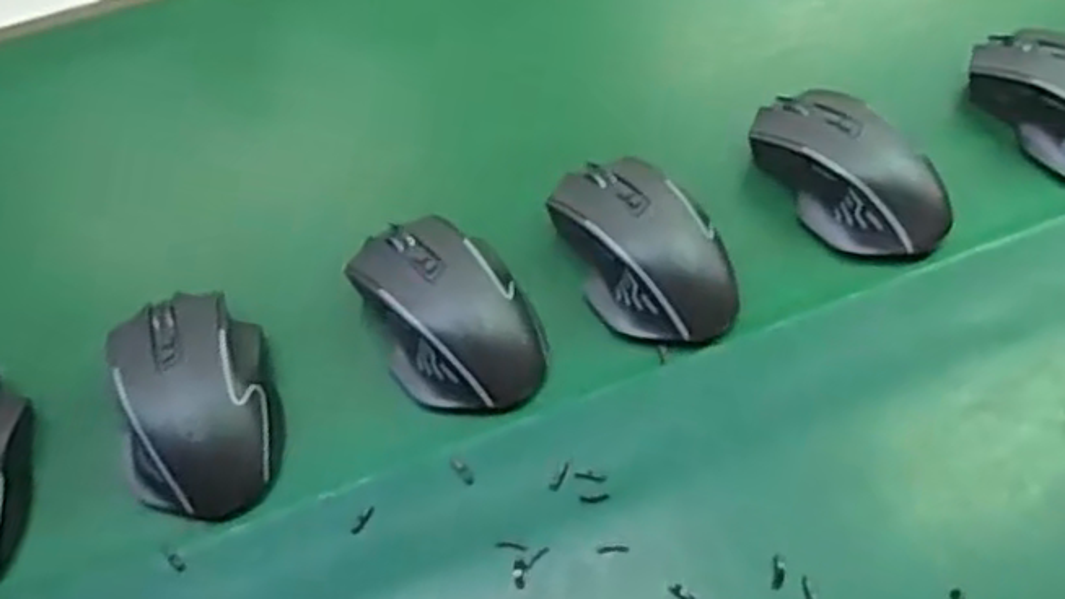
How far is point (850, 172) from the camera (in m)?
0.54
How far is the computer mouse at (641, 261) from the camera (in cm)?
52.9
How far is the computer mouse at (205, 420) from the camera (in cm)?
49.2
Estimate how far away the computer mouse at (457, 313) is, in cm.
51.4
